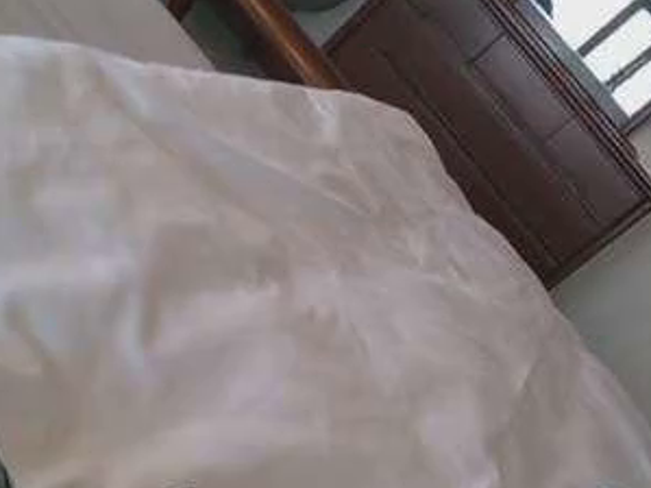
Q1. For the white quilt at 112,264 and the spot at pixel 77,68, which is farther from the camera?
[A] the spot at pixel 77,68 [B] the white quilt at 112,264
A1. A

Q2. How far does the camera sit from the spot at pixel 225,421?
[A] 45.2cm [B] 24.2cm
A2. A

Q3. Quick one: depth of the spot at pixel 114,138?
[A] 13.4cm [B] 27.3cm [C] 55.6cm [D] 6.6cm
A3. C

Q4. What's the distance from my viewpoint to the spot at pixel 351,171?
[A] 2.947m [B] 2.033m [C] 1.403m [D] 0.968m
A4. D

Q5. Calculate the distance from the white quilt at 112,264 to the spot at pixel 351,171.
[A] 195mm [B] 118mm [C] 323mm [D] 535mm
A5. D

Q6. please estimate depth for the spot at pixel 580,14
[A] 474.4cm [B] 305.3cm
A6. B

